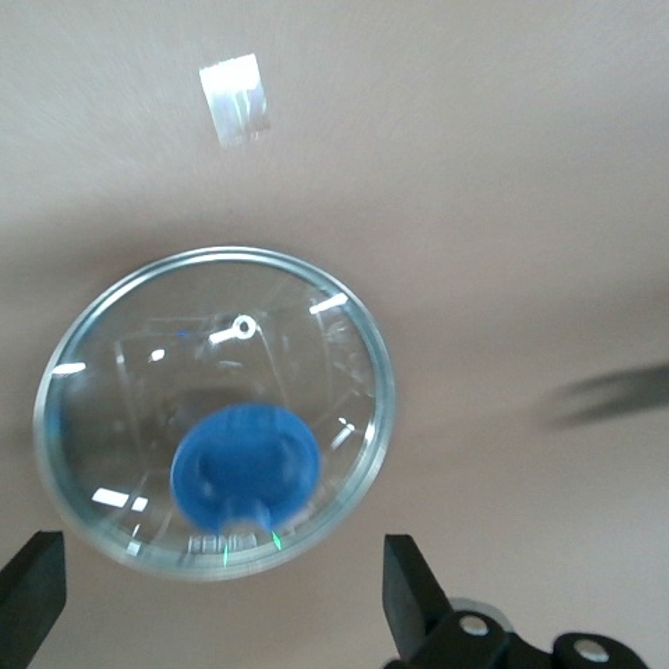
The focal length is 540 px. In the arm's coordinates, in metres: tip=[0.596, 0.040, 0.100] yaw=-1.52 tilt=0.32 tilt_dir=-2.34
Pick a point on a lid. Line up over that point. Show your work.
Lid: at (218, 397)
Spot straight below the gripper: (190, 402)
Gap right in the picture ≈ 0.014 m
Gap up in the picture ≈ 0.000 m
Picture right, in the arm's axes = (cos(yaw), sin(yaw)) = (cos(-1.52), sin(-1.52)) = (0.051, -0.999)
Picture up, in the arm's axes = (-sin(yaw), cos(yaw)) = (0.999, 0.051)
Move = gap right · picture right + gap up · picture up = 0.014 · (0.051, -0.999) + 0.000 · (0.999, 0.051) = (0.001, -0.014) m
New position = tip + move = (0.596, 0.040) + (0.001, -0.014) = (0.597, 0.026) m
Length of the move = √(0.001² + (-0.014)²) = 0.014 m
Lined up already (within 0.02 m)? 0.014 < 0.02, so yes
